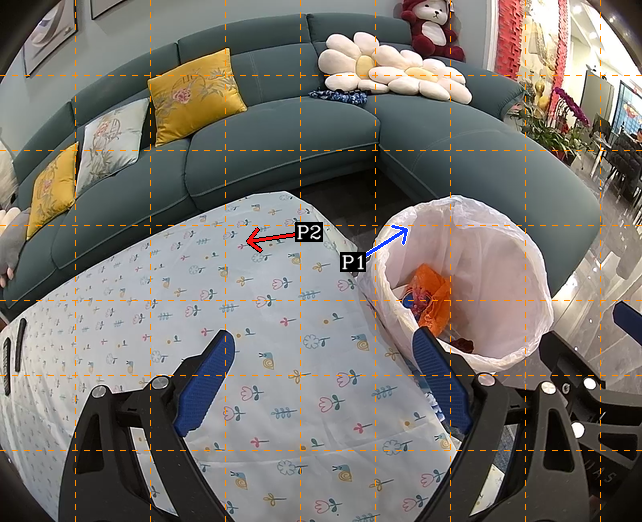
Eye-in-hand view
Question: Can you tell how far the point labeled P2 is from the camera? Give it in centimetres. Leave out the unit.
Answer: 34.7

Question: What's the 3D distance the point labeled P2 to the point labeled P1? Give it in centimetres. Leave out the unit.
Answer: 22.5

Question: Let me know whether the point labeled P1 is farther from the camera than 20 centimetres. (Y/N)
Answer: Y.

